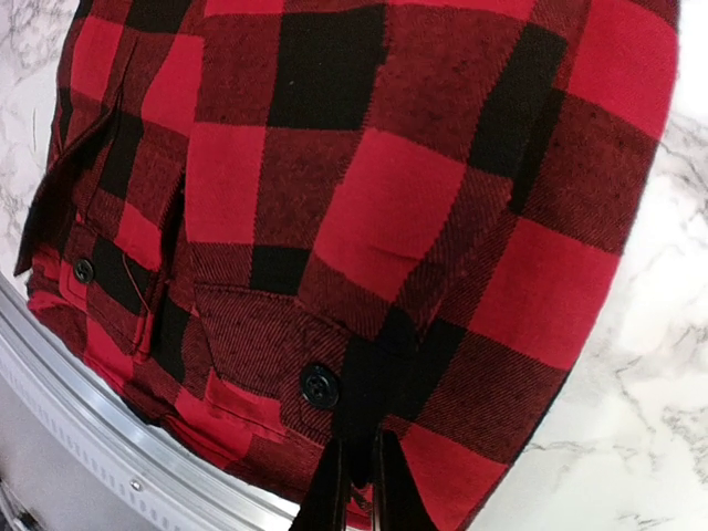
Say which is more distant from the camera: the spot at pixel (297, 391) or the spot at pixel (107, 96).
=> spot at pixel (107, 96)
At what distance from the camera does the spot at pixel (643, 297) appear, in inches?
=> 3.9
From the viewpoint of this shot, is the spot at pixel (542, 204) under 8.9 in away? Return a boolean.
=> true
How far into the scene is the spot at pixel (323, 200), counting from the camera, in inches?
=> 4.1
